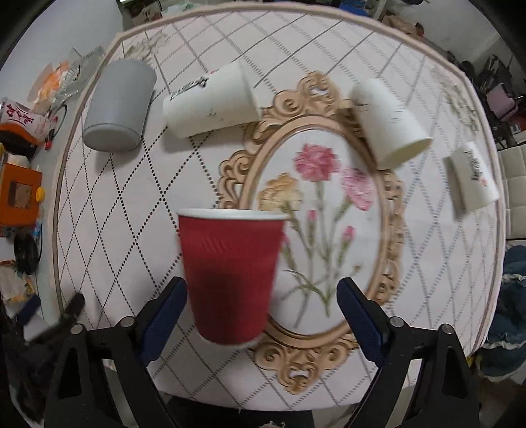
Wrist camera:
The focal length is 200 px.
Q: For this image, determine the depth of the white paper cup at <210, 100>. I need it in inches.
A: 6.0 inches
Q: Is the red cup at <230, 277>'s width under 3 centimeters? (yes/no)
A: no
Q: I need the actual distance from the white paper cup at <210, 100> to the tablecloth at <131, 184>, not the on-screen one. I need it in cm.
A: 14.1 centimeters
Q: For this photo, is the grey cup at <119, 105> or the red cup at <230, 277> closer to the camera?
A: the red cup
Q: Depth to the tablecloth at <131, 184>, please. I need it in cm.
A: 20.9 centimeters
